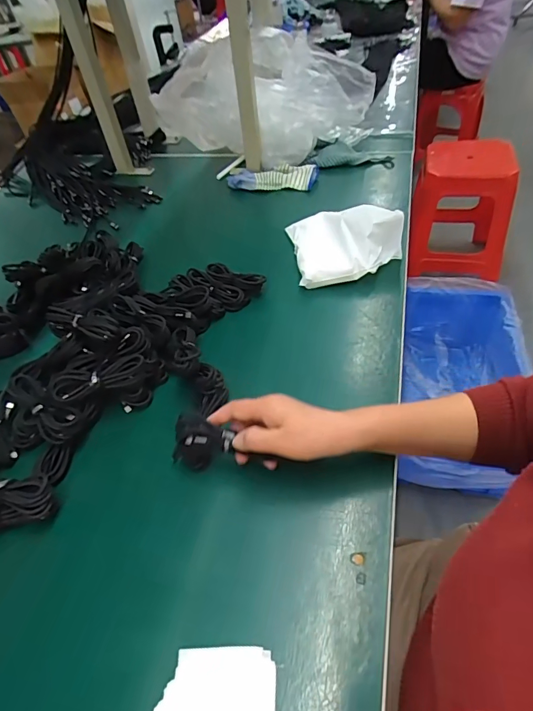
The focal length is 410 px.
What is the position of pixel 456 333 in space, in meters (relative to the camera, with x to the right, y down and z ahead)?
(0.689, -0.077, 1.504)

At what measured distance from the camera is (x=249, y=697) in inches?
12.17

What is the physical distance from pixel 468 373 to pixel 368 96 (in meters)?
0.96

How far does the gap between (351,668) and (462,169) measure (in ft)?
5.69

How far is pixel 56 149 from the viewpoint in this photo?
1075mm

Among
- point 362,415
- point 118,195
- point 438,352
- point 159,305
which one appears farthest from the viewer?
point 438,352

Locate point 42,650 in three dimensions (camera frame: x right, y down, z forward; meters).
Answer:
(-0.214, 0.283, 0.389)

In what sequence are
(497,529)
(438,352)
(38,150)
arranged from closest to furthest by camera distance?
1. (497,529)
2. (38,150)
3. (438,352)

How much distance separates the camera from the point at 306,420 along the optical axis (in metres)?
0.38

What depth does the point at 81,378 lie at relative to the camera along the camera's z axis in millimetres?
486

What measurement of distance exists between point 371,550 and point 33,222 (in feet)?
3.05

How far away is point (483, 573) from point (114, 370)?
16.11 inches

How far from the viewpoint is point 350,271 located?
62.8cm

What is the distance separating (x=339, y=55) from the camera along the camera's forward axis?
124.5 centimetres

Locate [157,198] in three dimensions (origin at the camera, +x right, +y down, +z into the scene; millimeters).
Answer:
(-235, -339, 891)

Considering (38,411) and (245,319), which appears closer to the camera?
(38,411)

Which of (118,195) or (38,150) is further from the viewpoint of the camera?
(38,150)

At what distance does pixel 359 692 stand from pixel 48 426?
392 mm

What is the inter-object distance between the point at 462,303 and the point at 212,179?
957 millimetres

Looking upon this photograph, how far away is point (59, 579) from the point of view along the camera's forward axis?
0.43 metres

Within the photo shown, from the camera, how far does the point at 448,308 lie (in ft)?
4.74

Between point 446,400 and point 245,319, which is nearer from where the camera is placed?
point 446,400

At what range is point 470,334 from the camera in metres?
1.50
